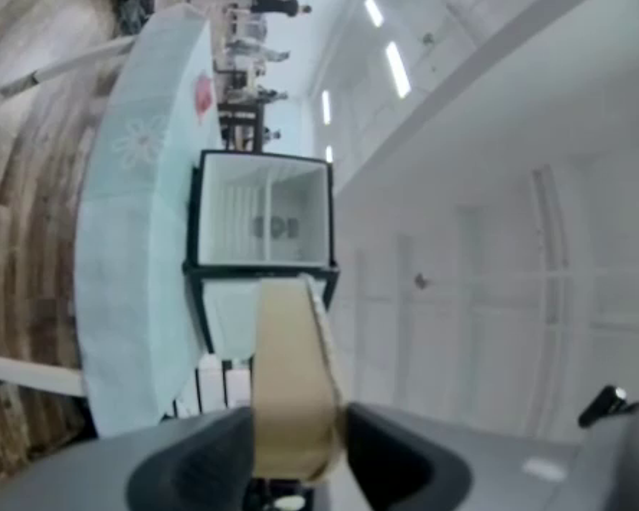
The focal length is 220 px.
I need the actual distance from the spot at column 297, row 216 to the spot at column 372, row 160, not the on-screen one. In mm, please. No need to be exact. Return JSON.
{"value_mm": 1591}
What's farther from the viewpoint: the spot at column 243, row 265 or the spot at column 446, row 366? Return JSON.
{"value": "spot at column 446, row 366"}
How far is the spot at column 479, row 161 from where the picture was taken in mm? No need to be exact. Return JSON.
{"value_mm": 1827}
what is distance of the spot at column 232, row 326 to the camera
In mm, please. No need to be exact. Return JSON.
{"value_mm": 656}
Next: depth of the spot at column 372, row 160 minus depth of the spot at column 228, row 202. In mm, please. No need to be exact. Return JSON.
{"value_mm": 1311}
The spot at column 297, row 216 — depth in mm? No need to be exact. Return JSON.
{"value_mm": 932}
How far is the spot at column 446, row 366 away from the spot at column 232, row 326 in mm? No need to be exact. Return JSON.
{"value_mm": 2463}
